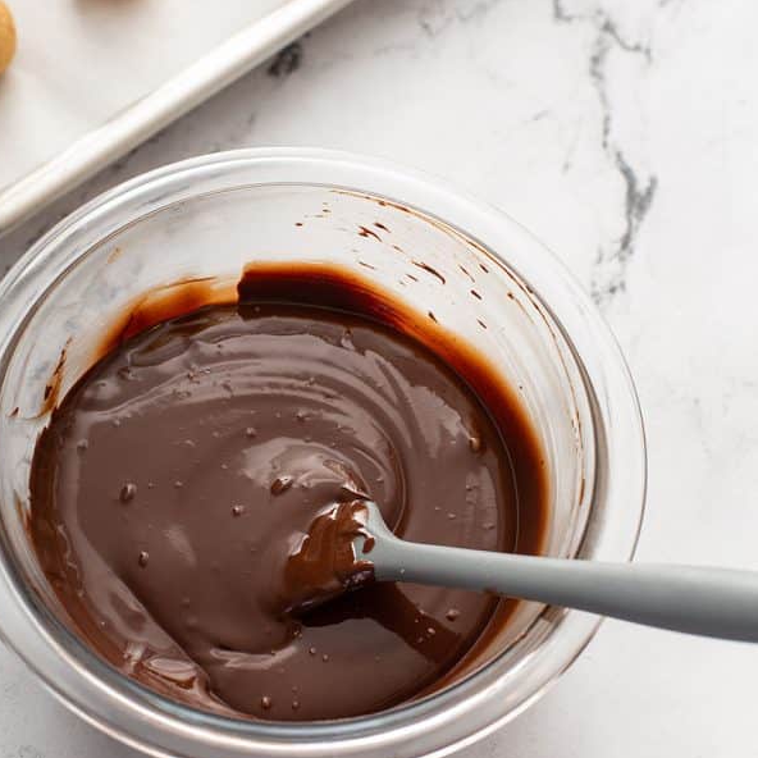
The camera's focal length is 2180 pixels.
Prompt: Width across the melted chocolate located at (264,475), please. Answer in centimeters.
Response: around 14.0 centimeters

Prompt: Find the distance between the melted chocolate located at (264,475) and the bowl rim located at (247,734). Answer in centimeters.
Response: around 7.9 centimeters

